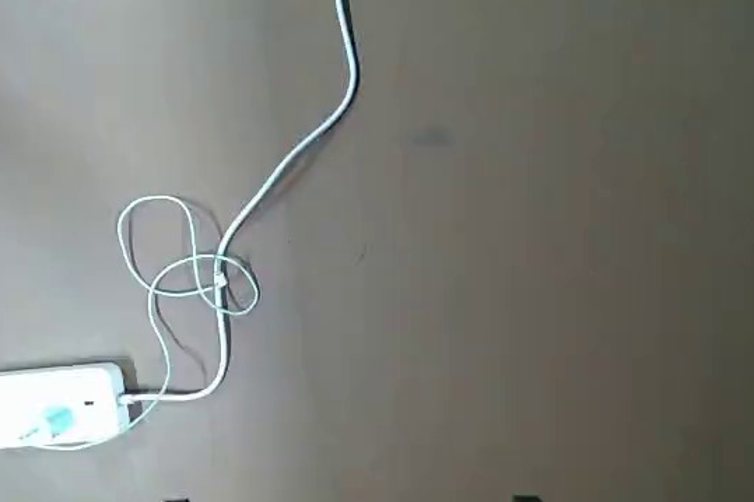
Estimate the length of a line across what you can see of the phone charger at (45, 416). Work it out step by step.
Physical size: about 9.1 cm
Endpoints: (41, 369), (48, 444)
Size in the image = sqrt((48 - 41)^2 + (444 - 369)^2) = 75 px
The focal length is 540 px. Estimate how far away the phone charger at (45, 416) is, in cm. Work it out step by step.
Depth = focal length * physical size / size in the image = 540 * 9.1 / 75 = 65.5 cm
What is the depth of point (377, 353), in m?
0.641
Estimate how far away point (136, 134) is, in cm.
61.1
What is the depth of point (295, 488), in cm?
66.8
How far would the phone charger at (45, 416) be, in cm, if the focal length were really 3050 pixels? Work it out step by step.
Depth = focal length * physical size / size in the image = 3050 * 9.1 / 75 = 370.1 cm
